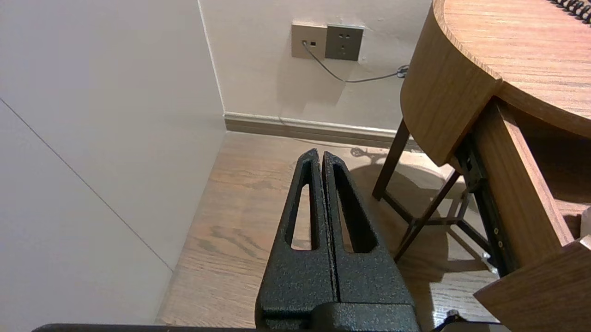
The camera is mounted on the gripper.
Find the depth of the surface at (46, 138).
Around 35.5 cm.
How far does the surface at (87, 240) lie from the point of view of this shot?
It's roughly 43.3 cm from the lens.
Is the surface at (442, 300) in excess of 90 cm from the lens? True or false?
False
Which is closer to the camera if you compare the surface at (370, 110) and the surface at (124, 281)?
Should be the surface at (124, 281).
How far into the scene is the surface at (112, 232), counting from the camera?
Approximately 48.2 cm.
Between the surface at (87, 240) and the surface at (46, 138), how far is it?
Best guess: 16.1 cm.
